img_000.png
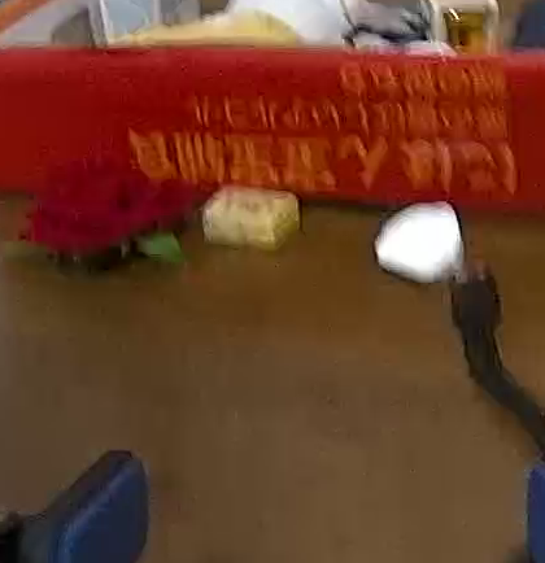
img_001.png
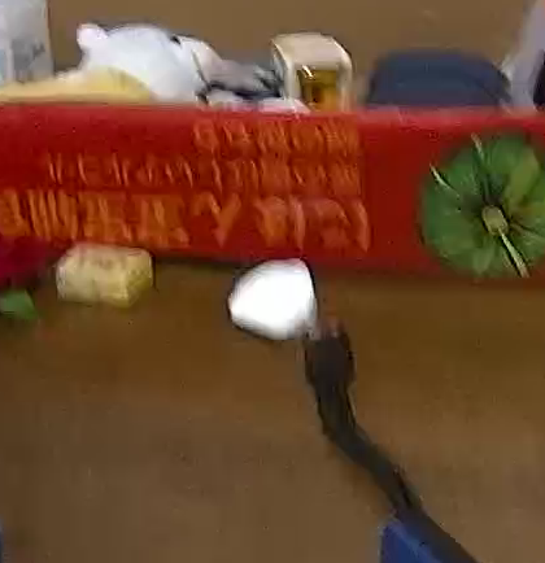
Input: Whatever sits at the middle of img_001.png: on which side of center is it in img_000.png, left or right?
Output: right
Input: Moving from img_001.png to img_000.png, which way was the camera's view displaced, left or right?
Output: left
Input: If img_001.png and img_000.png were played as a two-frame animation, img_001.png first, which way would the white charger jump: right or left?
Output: right
